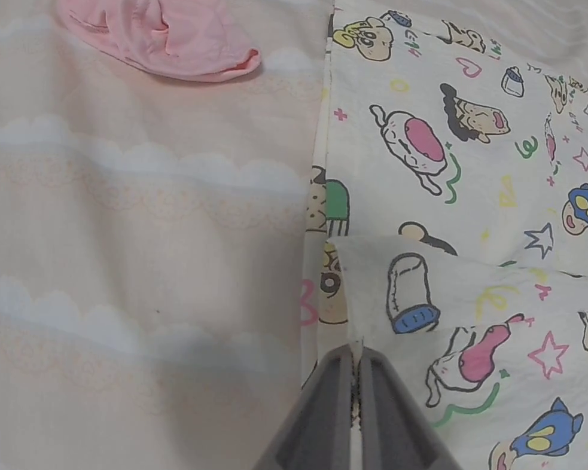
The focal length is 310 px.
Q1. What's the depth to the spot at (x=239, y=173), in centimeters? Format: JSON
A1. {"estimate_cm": 14}

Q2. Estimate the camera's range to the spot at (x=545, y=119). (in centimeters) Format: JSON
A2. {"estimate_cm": 19}

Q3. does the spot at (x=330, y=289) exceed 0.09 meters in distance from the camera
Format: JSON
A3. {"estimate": true}

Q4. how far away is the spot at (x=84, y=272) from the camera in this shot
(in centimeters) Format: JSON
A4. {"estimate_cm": 12}

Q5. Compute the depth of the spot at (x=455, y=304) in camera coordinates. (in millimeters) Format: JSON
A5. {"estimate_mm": 116}

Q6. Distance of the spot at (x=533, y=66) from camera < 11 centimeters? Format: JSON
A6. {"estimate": false}

